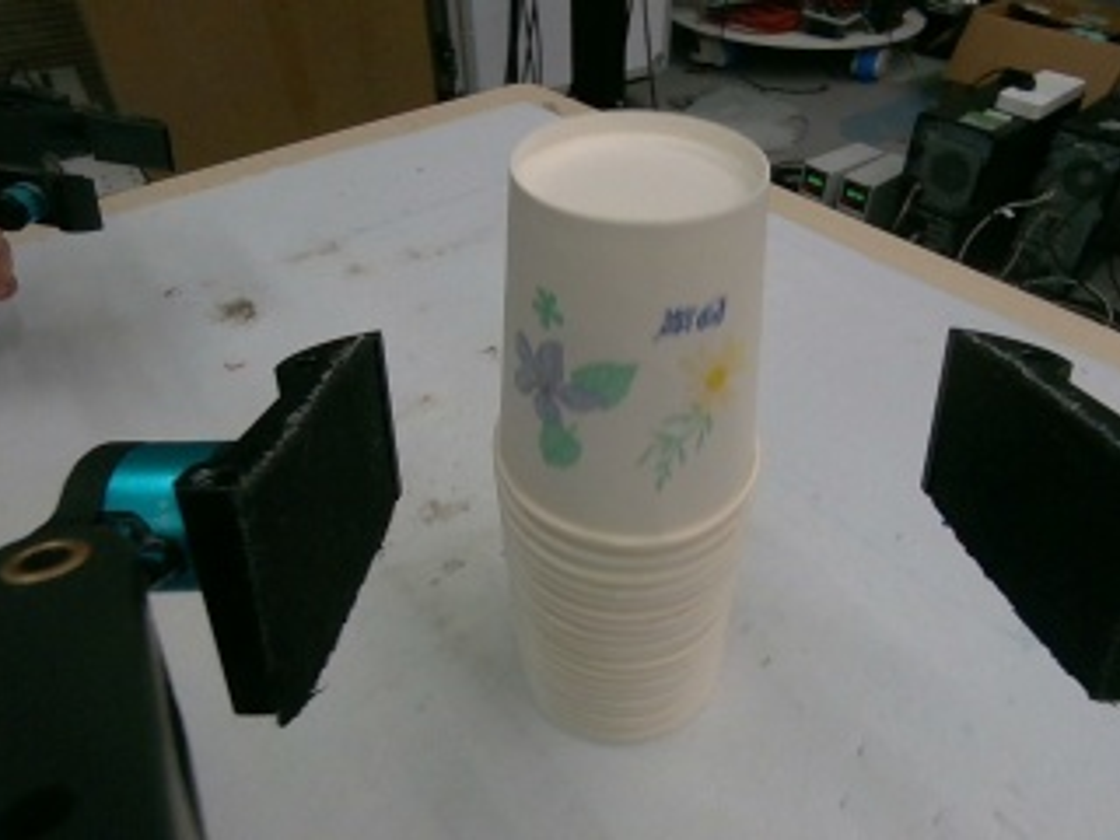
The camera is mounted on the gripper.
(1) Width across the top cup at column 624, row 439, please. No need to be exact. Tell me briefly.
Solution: Something like 0.05 m.
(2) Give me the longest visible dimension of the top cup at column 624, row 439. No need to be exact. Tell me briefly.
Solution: Estimated 0.10 m.
